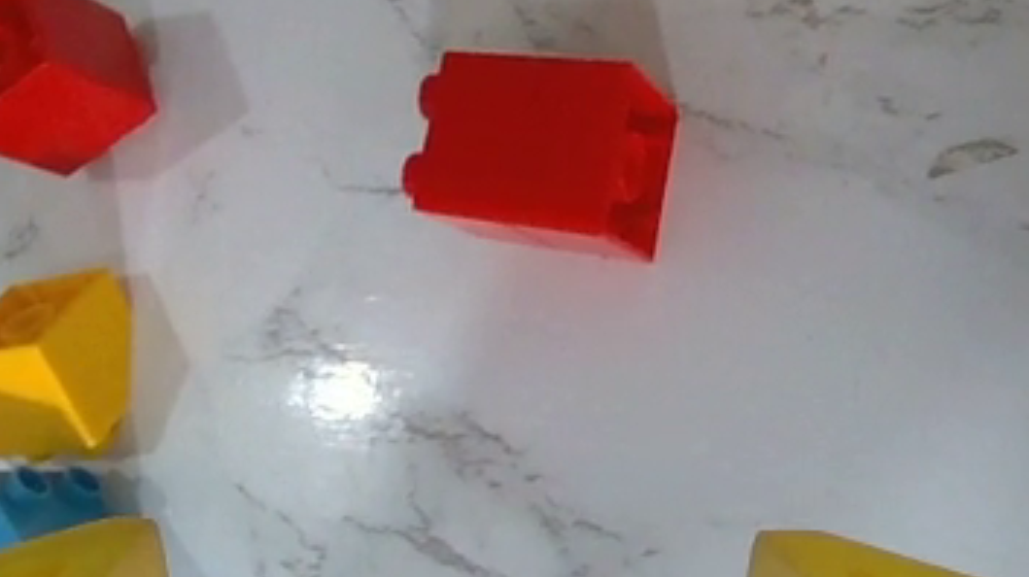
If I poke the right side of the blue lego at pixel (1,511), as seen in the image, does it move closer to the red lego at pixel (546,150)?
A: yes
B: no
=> B
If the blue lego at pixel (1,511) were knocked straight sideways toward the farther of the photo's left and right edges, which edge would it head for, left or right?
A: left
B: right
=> B
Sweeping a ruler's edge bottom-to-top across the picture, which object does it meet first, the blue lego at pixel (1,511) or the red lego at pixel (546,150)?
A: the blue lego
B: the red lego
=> A
